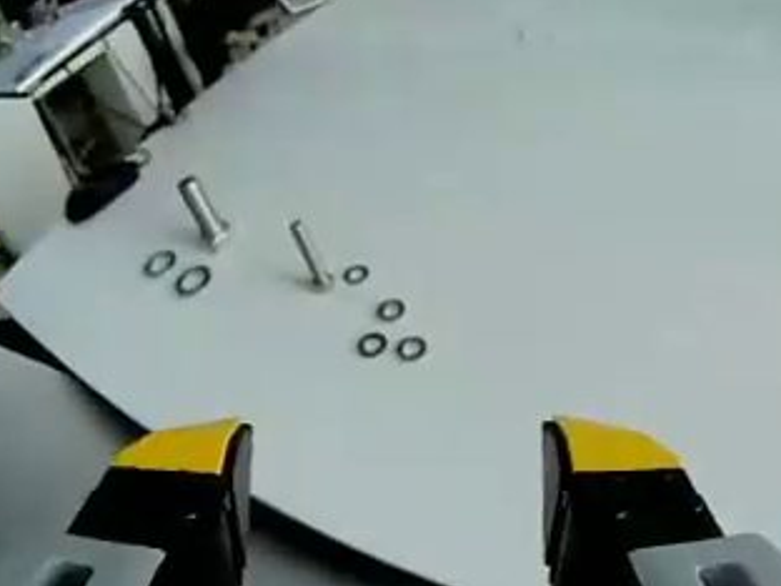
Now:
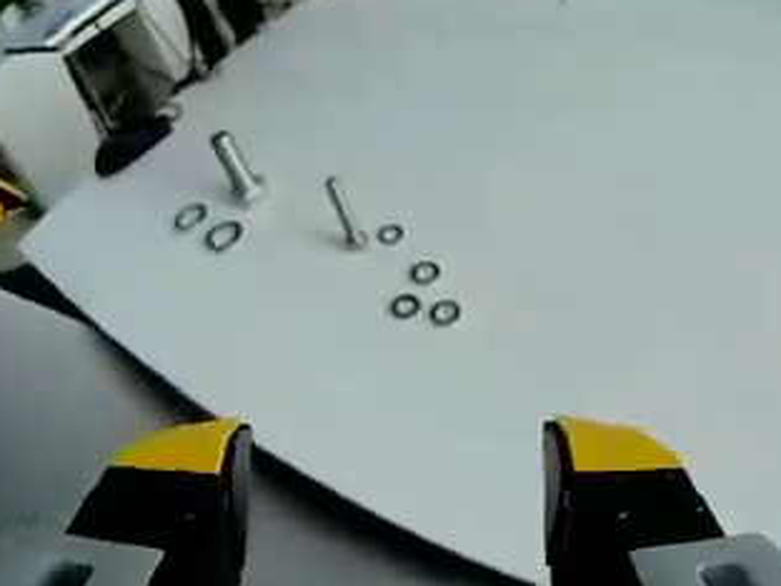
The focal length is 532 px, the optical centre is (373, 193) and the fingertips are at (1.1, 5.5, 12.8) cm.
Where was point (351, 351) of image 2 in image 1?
[322, 392]
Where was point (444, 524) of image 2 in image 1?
[423, 555]
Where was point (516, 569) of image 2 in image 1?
out of view
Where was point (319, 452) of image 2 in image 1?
[296, 491]
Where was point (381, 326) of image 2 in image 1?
[349, 366]
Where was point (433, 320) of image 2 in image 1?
[400, 356]
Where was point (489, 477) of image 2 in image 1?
[465, 504]
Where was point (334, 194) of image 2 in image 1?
[299, 236]
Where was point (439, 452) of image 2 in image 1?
[413, 485]
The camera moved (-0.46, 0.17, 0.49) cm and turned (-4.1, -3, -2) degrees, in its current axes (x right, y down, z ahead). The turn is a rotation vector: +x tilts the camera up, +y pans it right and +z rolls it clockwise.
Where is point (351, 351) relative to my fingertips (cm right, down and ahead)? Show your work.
Same point in image 1: (322, 392)
Lens distortion: small
With the camera's turn undone = (322, 392) rotated by (4.1, 3, 2) degrees = (345, 348)
Shift in x = 345 − 351 = -6 px, too small to triangulate
Depth by eye ≈ 31.2 cm
Right of the camera ≈ -1.3 cm
Down from the camera ≈ 9.6 cm
Offset = (right, down, depth) − fingertips = (-1.3, 9.6, 31.2) − (1.1, 5.5, 12.8) = (-2.4, 4.1, 18.4) cm
Between the fingers? no
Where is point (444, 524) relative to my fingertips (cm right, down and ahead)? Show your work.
Same point in image 1: (423, 555)
Lens distortion: too large to triangulate
Depth by eye ≈ 21.7 cm
Right of the camera ≈ 3.4 cm
Down from the camera ≈ 15.8 cm
Offset = (right, down, depth) − fingertips = (3.4, 15.8, 21.7) − (1.1, 5.5, 12.8) = (2.3, 10.3, 8.9) cm
Between the fingers? no
